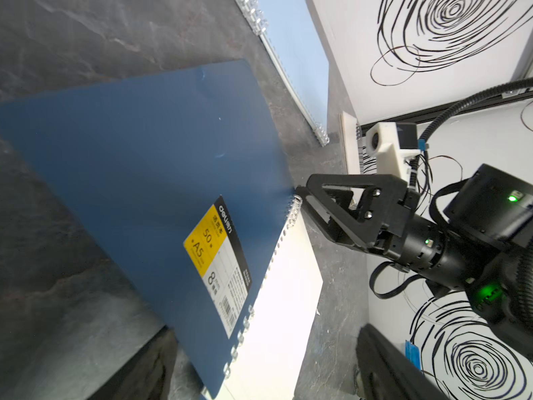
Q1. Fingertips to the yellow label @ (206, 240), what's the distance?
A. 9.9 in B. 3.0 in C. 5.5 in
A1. B.

